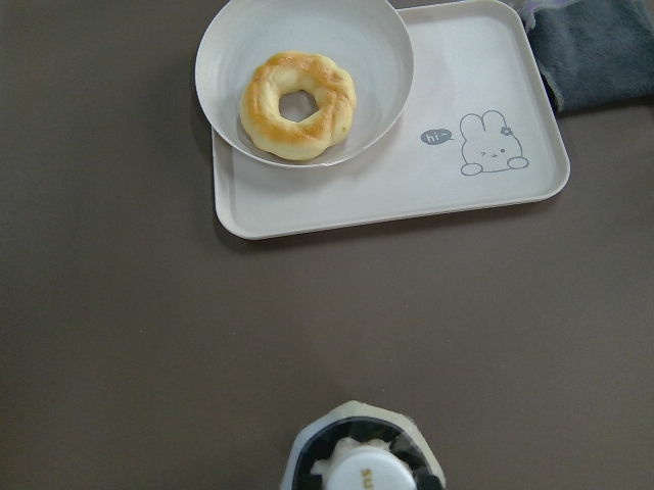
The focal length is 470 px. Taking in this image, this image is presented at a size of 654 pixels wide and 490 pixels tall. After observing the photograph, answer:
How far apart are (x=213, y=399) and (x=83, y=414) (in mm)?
101

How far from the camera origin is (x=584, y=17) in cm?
45.9

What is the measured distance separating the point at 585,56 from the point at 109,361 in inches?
19.67

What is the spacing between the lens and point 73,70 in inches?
18.73

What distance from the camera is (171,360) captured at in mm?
374

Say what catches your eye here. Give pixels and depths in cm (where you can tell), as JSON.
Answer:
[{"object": "tray", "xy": [460, 195], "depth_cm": 40.9}, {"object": "cap", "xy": [363, 475]}]

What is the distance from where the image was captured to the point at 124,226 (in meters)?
0.41

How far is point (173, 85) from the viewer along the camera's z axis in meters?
0.46

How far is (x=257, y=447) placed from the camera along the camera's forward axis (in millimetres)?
350

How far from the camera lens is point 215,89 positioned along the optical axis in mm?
439

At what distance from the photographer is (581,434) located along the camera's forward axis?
0.34 meters

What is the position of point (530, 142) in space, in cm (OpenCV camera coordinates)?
(18.1, -9.1, 42.3)

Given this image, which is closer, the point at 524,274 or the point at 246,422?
the point at 246,422

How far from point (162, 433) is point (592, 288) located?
0.35 m

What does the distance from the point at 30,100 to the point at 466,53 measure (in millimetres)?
432

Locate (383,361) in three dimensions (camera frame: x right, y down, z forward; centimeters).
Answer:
(4.3, 9.2, 36.7)

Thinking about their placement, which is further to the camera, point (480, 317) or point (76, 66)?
point (76, 66)
